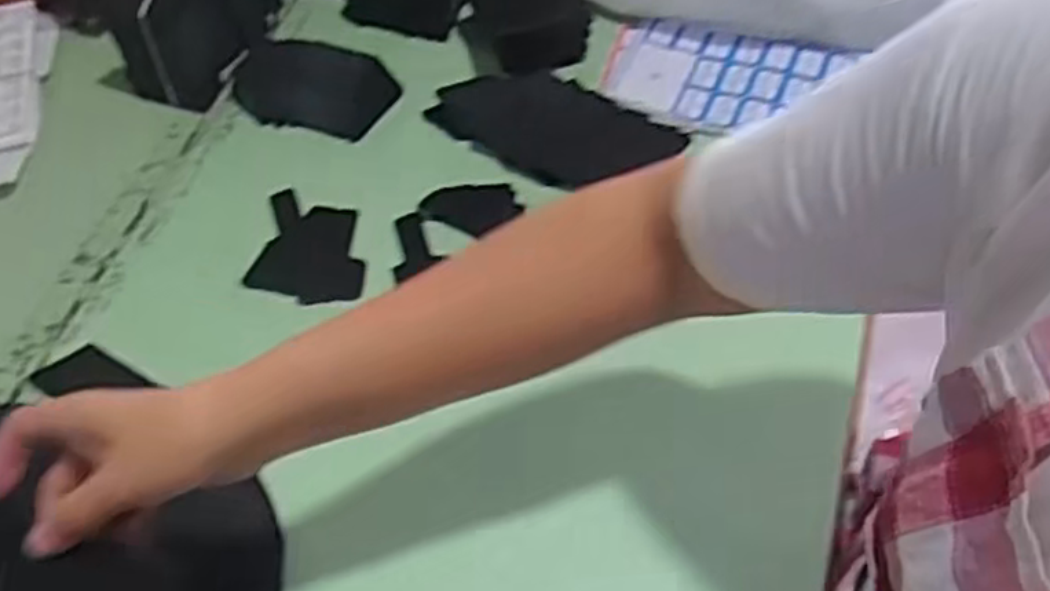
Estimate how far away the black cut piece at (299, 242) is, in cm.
70.7
